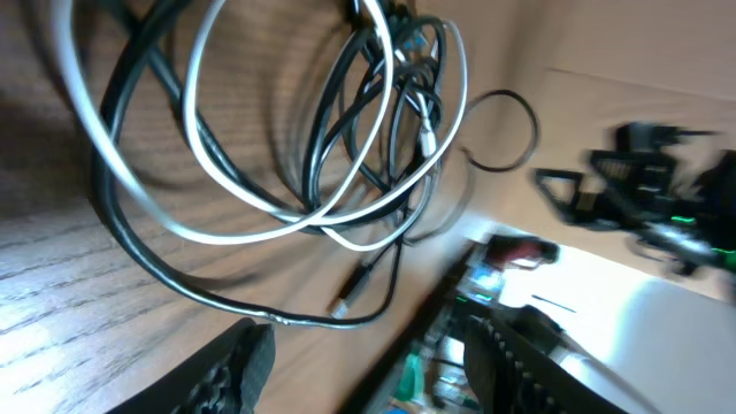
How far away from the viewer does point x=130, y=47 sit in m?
The camera is separated from point x=130, y=47 by 0.089m.
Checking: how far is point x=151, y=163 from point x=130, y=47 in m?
As the crow flies, point x=151, y=163 to point x=130, y=47 is 0.031m.
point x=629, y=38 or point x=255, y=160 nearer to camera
Between point x=629, y=38 and point x=255, y=160, the lens is nearest to point x=255, y=160.
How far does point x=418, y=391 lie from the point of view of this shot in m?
Along the camera's viewing axis, point x=418, y=391 is 0.447m out.
